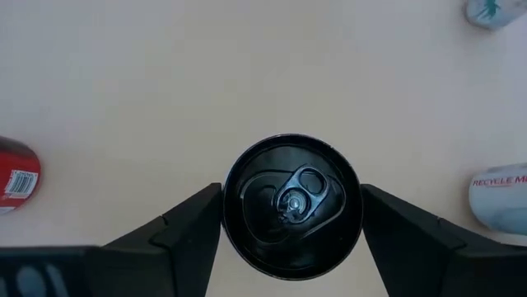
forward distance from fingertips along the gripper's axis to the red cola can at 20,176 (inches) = 3.5
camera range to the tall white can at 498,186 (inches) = 9.6
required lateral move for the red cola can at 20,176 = left
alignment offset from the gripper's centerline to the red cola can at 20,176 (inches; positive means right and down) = -8.0, 1.4
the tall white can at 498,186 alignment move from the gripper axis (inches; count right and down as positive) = 8.1, 2.4
